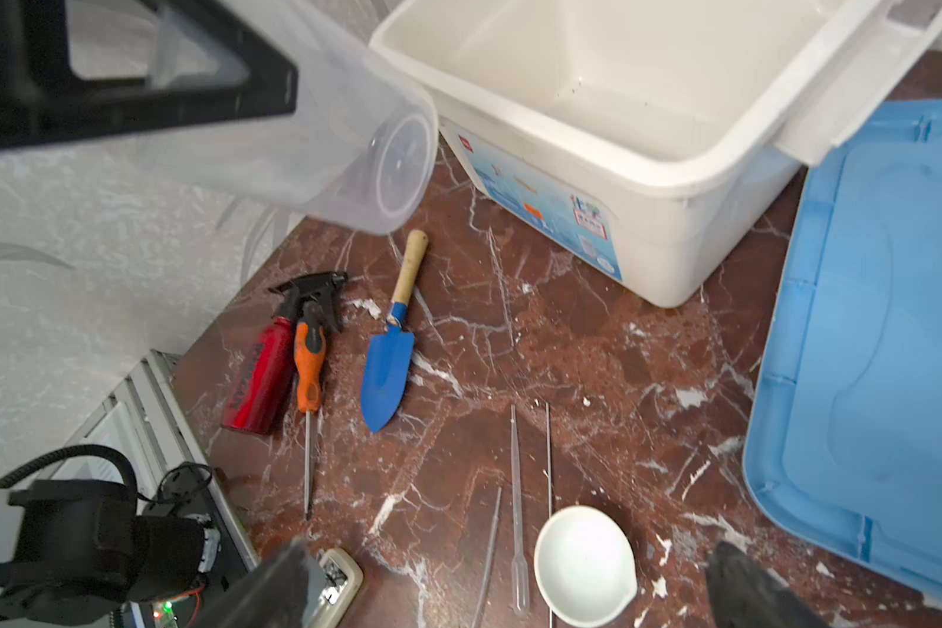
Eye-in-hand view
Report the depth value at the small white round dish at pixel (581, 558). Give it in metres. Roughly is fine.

Approx. 0.27 metres.

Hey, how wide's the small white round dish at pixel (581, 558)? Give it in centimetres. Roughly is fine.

Approx. 7 centimetres.

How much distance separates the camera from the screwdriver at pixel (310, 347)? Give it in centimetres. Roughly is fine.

Approx. 43 centimetres.

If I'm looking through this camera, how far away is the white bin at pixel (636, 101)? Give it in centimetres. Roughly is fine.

Approx. 42 centimetres.

